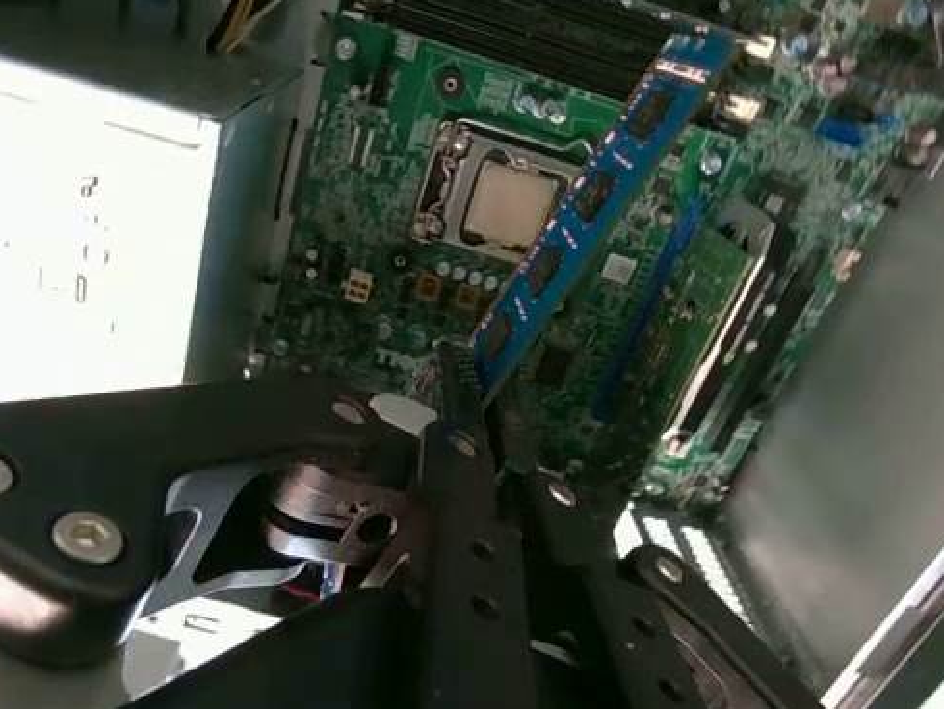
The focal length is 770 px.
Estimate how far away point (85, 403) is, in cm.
9.1
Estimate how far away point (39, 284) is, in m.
0.20
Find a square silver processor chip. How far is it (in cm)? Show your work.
Location: (492, 189)
Endpoints: (476, 251), (514, 136)
Apparent size = sqrt((514 - 476)^2 + (251 - 136)^2) = 121 px
True size: about 4.8 cm
Distance = focal length * true size / apparent size = 770 * 4.8 / 121 = 30.5 cm
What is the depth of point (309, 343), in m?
0.36
